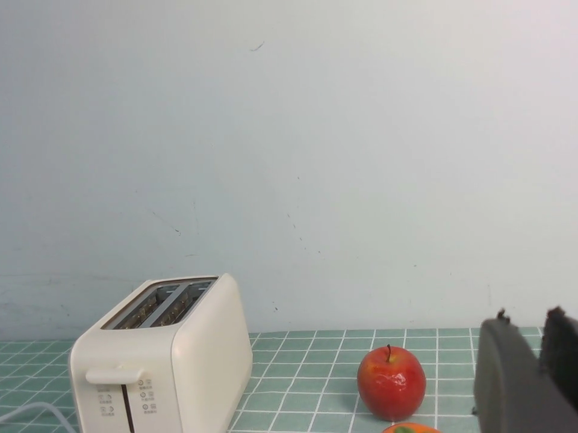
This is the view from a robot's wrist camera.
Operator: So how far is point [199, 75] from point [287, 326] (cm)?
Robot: approx. 43 cm
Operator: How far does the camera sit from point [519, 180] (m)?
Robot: approx. 0.77 m
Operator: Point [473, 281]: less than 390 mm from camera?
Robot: no
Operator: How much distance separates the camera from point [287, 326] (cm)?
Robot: approx. 93 cm
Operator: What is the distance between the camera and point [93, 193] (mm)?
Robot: approx. 950 mm
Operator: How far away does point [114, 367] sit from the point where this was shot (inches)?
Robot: approx. 21 in
